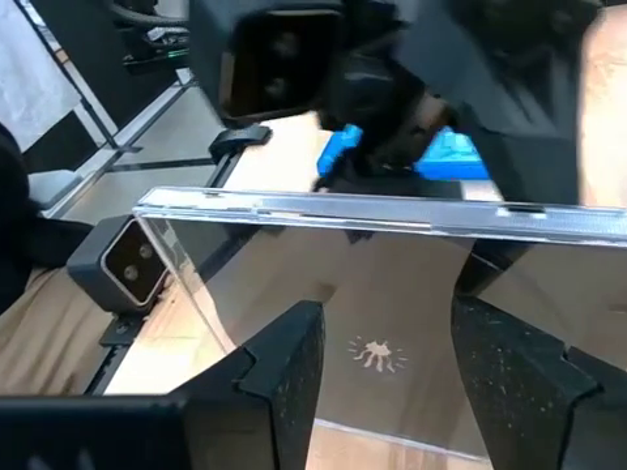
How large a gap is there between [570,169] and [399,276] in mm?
63

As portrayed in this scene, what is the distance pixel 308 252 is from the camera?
11.3 cm

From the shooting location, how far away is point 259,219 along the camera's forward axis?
111 mm

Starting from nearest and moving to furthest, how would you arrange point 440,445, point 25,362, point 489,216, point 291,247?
point 489,216, point 291,247, point 440,445, point 25,362

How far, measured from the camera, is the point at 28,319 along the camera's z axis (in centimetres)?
61.2

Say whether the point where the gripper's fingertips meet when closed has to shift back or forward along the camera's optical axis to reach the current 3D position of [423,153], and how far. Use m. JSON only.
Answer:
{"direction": "forward", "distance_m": 0.075}

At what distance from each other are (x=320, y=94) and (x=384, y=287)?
0.309 ft

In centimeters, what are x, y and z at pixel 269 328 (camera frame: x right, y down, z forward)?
(-0.8, 1.8, 8.5)

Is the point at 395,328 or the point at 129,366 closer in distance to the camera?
the point at 395,328

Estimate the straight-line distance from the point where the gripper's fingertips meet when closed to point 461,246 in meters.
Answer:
0.025

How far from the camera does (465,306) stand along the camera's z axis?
96 mm

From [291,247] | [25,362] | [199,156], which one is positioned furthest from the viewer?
[199,156]

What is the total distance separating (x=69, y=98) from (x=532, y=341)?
2579mm

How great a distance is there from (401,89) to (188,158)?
6.967ft

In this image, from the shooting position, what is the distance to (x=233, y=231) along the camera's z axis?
0.386 feet

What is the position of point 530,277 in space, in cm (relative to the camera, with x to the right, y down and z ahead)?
(5.0, 1.0, 9.4)

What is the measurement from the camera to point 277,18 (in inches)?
5.58

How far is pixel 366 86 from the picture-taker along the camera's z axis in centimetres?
16.0

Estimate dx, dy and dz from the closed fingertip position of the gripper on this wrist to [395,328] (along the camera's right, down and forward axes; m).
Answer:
(0.004, 0.008, 0.017)

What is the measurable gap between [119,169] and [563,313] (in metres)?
2.425

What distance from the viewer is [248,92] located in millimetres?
158

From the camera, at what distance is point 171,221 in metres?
0.124

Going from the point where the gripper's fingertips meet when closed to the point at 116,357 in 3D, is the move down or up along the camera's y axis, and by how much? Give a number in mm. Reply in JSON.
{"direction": "down", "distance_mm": 51}

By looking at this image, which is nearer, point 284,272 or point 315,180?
point 284,272

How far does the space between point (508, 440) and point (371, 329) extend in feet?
0.187

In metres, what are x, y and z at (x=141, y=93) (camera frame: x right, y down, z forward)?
(-1.021, -0.849, 2.648)

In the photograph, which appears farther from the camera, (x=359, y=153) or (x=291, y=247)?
(x=359, y=153)
